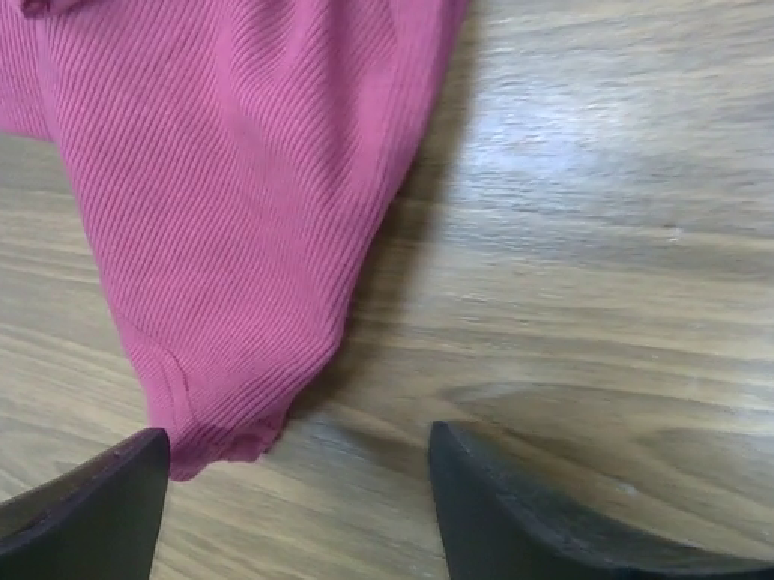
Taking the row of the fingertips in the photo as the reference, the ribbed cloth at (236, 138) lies above it.
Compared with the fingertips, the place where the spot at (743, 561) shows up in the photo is lower.
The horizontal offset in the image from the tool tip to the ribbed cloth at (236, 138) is 15 mm left.
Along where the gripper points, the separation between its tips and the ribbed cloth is 57 mm.
